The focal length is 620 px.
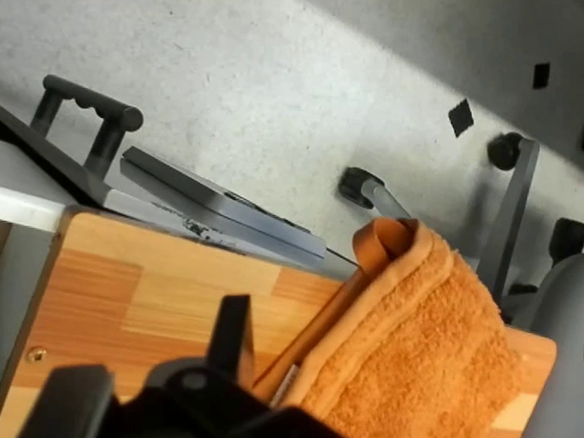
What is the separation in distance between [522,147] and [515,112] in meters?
0.120

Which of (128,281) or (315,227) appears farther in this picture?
(315,227)

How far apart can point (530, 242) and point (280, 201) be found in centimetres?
68.0

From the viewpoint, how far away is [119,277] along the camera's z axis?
0.262m

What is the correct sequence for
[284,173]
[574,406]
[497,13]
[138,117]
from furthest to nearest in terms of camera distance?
[497,13], [284,173], [574,406], [138,117]

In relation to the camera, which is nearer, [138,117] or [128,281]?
[128,281]

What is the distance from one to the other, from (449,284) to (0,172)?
231mm

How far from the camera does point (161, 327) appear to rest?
27.8cm

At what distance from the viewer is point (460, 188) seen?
121.4 cm

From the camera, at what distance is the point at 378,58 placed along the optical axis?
3.369 ft

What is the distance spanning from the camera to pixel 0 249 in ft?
0.998

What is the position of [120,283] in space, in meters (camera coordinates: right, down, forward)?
(-0.071, 0.027, 0.263)

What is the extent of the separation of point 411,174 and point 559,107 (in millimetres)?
410

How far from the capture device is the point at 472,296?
0.356 meters

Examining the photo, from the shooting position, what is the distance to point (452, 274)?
0.344m

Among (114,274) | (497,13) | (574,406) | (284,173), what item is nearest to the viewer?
(114,274)

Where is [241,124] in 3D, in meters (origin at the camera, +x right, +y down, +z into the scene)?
(-0.074, -0.140, 0.931)

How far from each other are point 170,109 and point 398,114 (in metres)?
0.411

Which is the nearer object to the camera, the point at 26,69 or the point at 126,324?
the point at 126,324

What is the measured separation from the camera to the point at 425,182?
1.161 metres

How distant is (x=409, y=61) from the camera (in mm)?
1060

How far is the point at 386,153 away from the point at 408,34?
201mm

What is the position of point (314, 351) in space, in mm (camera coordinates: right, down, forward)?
(11, 68, 315)
